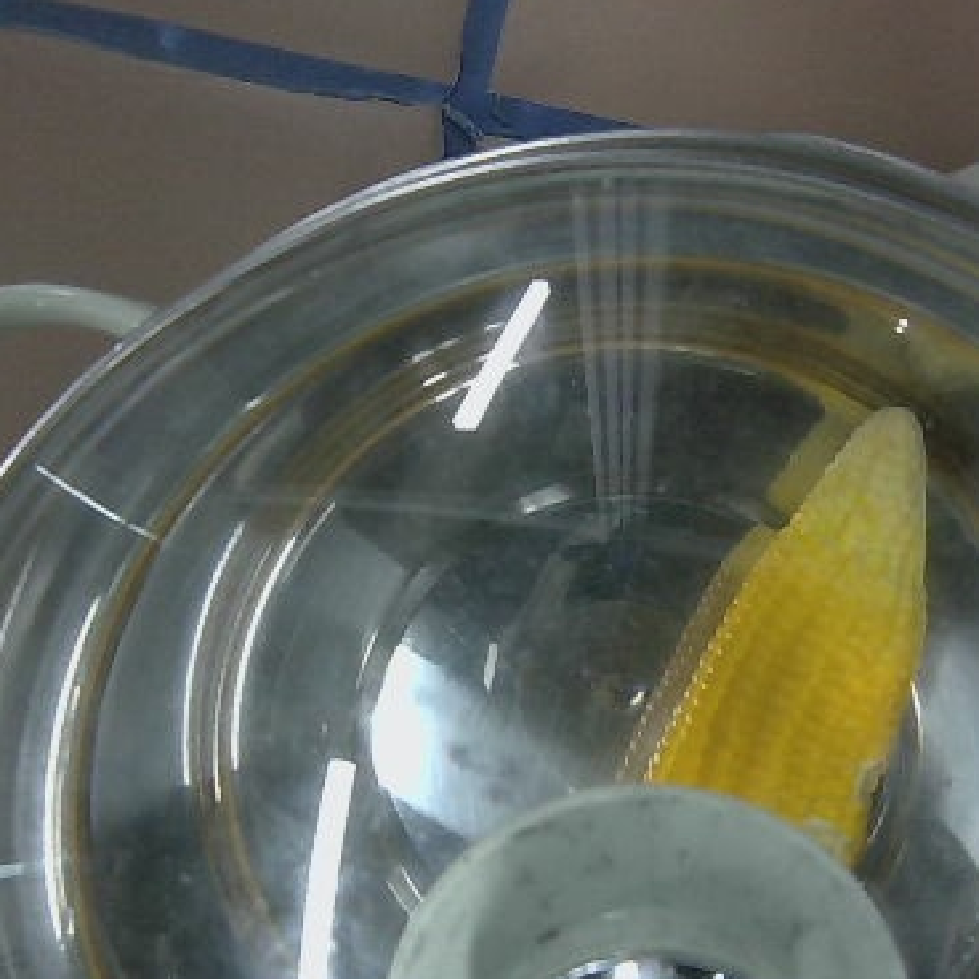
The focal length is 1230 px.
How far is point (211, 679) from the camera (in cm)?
22.9
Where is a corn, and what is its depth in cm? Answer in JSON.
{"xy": [780, 698], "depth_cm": 24.1}
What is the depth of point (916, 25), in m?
0.308
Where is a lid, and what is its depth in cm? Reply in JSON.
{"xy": [325, 591], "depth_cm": 23.8}
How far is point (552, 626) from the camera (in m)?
0.258
